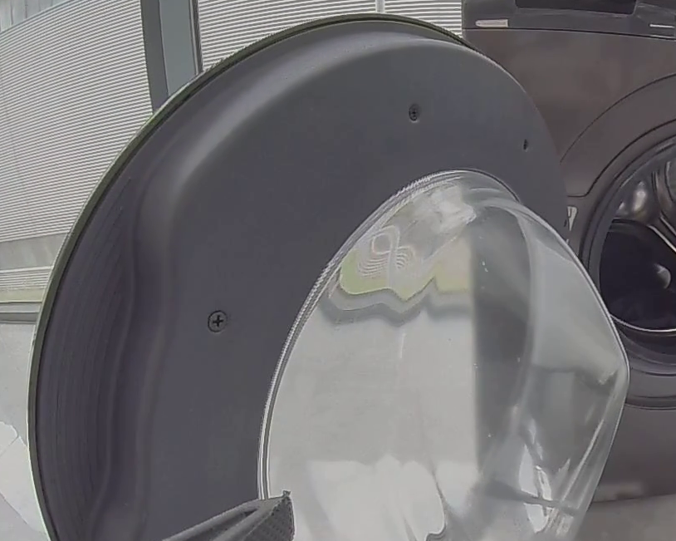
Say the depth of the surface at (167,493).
~15.3 cm
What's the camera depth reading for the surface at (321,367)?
~19.7 cm
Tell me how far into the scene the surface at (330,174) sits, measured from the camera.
~17.9 cm
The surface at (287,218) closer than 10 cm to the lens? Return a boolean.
false
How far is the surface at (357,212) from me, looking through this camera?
~19.3 cm
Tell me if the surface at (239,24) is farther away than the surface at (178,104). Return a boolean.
true
